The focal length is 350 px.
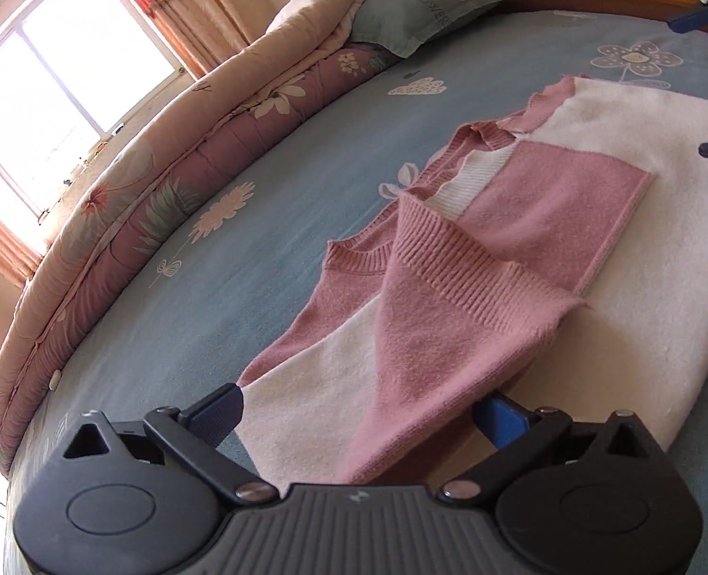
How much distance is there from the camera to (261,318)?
12.51 inches

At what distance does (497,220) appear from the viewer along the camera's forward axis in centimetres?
23.3

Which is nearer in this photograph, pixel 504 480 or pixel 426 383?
pixel 504 480

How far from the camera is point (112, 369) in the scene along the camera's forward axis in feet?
1.440

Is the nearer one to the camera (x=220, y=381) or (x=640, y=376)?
(x=640, y=376)

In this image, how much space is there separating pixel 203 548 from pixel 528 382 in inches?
6.49

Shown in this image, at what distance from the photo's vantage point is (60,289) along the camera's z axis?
613 millimetres

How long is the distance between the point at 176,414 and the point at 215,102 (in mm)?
740

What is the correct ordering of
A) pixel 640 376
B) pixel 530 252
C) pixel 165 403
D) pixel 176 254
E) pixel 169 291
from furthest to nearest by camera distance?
pixel 176 254
pixel 169 291
pixel 165 403
pixel 530 252
pixel 640 376

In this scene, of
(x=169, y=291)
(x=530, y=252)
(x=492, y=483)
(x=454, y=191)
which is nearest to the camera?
(x=492, y=483)

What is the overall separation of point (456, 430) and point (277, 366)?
143 millimetres

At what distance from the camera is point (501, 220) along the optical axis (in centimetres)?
23.0

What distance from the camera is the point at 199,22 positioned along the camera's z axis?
1548 mm

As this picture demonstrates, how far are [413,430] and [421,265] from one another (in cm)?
9.8

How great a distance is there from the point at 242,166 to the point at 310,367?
599 millimetres

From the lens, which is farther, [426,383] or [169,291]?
[169,291]

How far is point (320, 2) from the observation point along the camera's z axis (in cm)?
64.3

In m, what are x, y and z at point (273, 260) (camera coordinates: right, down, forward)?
(-0.087, -0.030, 0.378)

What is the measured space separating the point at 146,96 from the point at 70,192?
778 millimetres

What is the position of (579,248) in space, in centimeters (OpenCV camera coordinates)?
(14.0, -2.6, 18.6)

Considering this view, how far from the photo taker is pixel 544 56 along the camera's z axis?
1.357ft

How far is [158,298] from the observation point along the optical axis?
1.620 feet

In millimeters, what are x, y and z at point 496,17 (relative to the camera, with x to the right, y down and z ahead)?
(378, -739, 686)
